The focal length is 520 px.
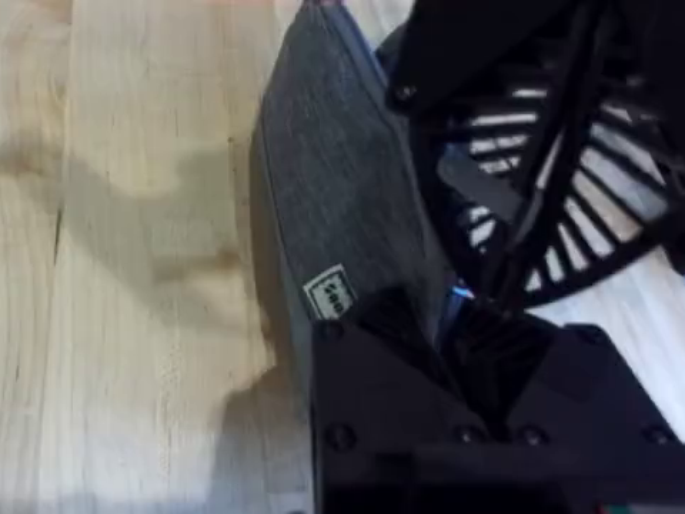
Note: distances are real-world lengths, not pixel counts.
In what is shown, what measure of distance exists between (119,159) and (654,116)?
24.5 centimetres

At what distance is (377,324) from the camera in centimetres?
16.8

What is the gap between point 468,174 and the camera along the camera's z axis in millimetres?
147

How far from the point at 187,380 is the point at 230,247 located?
0.074 metres

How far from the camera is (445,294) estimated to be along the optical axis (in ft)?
0.584

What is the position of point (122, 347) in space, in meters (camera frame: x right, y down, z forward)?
(-0.101, 0.042, 0.232)

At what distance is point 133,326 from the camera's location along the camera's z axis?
0.238 metres

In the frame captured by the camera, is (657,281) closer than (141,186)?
No

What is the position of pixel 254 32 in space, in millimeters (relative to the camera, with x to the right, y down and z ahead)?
(-60, -153, 352)

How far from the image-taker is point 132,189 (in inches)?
10.59

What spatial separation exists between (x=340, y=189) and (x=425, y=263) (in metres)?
0.051

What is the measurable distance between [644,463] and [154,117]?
0.914 feet

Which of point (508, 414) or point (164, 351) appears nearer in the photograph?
point (508, 414)

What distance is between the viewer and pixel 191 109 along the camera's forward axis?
30.6cm

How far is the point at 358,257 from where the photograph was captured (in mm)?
203

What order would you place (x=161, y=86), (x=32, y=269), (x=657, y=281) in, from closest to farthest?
(x=32, y=269), (x=161, y=86), (x=657, y=281)

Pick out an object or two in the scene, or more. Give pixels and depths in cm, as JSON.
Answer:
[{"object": "bag", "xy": [336, 214], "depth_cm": 21.2}, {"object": "table", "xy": [23, 257], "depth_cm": 23.4}]

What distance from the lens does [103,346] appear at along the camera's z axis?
229 millimetres
